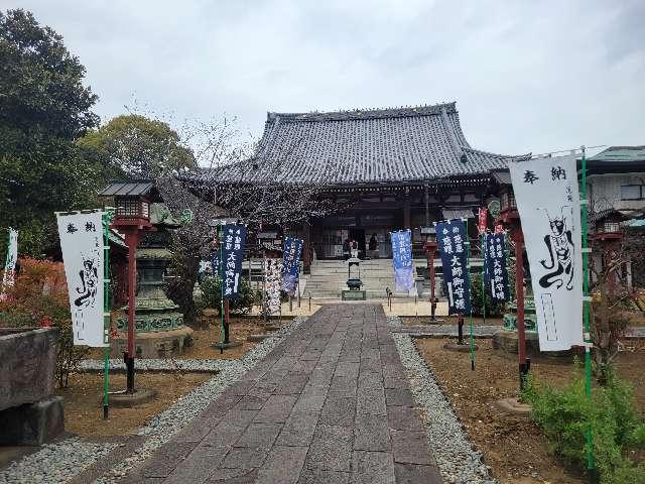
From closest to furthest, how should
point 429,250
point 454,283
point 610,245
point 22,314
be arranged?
point 22,314
point 454,283
point 610,245
point 429,250

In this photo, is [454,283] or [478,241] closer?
[454,283]

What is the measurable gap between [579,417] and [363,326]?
358 inches

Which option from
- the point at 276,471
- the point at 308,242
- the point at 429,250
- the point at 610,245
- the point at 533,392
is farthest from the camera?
the point at 308,242

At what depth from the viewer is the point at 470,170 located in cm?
2397

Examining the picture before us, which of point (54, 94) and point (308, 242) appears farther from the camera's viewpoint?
point (308, 242)

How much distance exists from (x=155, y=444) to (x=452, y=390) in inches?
151

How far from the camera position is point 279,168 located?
2623 cm

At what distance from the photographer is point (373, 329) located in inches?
473

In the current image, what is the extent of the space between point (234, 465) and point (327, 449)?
834mm

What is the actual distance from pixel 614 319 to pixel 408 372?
3276 mm

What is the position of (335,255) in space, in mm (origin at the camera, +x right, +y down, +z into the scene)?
(762, 823, 27734)

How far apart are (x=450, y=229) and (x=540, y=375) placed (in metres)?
3.07

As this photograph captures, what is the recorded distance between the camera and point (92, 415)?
5.30 metres

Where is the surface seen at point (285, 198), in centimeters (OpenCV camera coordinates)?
(-178, -212, 2219)

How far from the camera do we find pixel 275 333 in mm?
11398

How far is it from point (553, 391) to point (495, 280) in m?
7.99

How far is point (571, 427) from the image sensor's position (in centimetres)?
354

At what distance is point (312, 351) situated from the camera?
356 inches

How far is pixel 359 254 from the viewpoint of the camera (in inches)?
1085

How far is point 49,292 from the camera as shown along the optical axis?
657cm

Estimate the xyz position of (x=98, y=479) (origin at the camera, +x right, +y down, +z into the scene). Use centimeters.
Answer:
(-174, 184, 356)

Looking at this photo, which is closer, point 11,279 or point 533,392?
point 533,392
